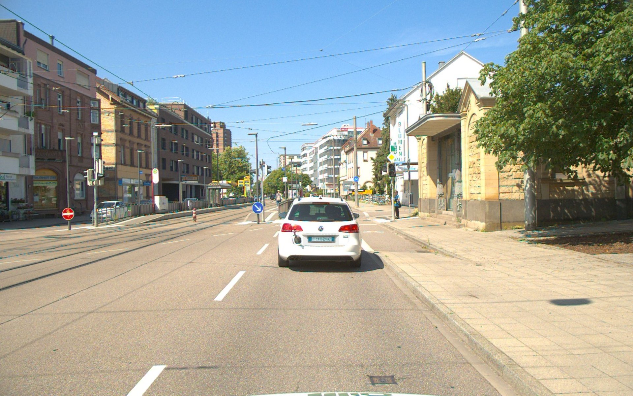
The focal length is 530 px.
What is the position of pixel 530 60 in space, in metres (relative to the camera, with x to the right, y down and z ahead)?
(4.64, -2.83, 11.82)

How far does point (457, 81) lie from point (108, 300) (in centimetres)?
4779

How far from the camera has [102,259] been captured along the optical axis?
1399 cm

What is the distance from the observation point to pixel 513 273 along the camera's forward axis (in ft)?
31.3

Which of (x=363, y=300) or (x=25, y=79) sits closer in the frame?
(x=363, y=300)

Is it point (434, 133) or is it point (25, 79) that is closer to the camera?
point (434, 133)

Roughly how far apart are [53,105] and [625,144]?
4718 centimetres

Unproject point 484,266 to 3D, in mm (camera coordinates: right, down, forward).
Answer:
(3243, 1363, 10632)

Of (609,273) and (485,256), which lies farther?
(485,256)

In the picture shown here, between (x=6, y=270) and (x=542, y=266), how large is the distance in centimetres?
1165

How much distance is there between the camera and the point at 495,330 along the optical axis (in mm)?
5681

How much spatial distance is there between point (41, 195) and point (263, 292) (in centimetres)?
4284

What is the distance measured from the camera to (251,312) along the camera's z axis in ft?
22.4

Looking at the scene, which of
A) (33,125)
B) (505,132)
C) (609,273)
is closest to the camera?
(609,273)

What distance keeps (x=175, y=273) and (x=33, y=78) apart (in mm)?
36689

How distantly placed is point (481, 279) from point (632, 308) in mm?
2806

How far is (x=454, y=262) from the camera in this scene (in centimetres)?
1144

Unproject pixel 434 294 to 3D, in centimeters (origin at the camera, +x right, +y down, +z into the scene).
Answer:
(164, 138, 773)

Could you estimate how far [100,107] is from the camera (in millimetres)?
56050

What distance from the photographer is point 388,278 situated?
9.85 meters

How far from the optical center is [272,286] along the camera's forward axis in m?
8.93

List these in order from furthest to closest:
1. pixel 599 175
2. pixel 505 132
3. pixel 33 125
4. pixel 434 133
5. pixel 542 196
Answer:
pixel 33 125, pixel 434 133, pixel 542 196, pixel 599 175, pixel 505 132

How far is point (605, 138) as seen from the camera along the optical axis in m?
11.6
